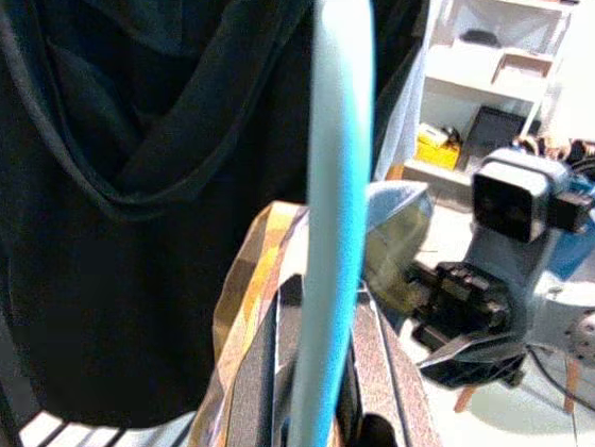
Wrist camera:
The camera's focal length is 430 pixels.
Question: Has point (x=426, y=425) got more than 0.16 m of space between it and the camera? True or false?
Answer: false

Question: which one is more distant point (x=466, y=269) or point (x=381, y=402)
Answer: point (x=466, y=269)

Question: Range to point (x=556, y=324), in m? Round it.
Answer: 0.31

